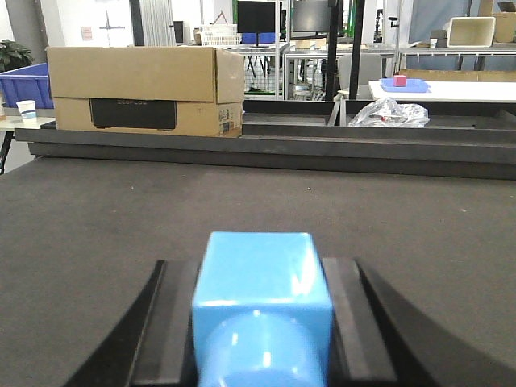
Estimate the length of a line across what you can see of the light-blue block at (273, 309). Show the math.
True size ≈ 3.0 cm
Endpoints: (193, 309), (332, 309)
Size in the image = 332 - 193 = 139 px
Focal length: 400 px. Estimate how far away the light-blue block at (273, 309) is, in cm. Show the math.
Depth = focal length * true size / size in the image = 400 * 3.0 / 139 = 8.6 cm
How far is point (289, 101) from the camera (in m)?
1.747
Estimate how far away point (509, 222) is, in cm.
71.7
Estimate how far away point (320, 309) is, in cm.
8.6
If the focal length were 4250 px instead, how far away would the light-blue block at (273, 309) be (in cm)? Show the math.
Depth = focal length * true size / size in the image = 4250 * 3.0 / 139 = 91.7 cm
